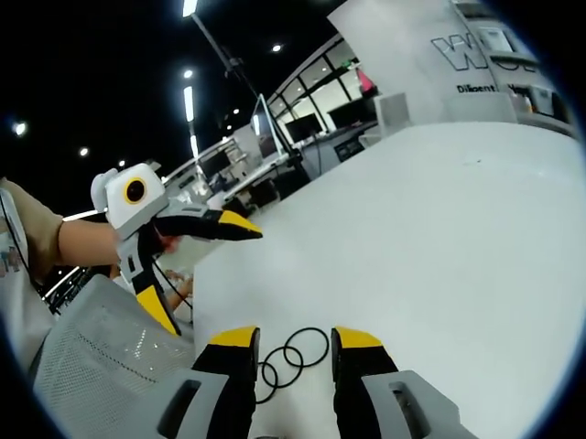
**Question:** Give the depth of the surface at 454,263 relative to the camera.
**Answer:** Around 14.0 centimeters.

**Question:** What's the camera depth reading for the surface at 289,85?
**Answer:** Around 325.3 centimeters.

**Question:** How far away from the viewer does the surface at 239,139 sit?
**Answer:** Around 421.8 centimeters.

**Question:** Is the surface at 197,179 more remote from the camera than the surface at 455,209? Yes or no?
**Answer:** Yes.

**Question:** how far between the surface at 455,209 and the surface at 289,85
**Answer:** Around 438.7 centimeters.

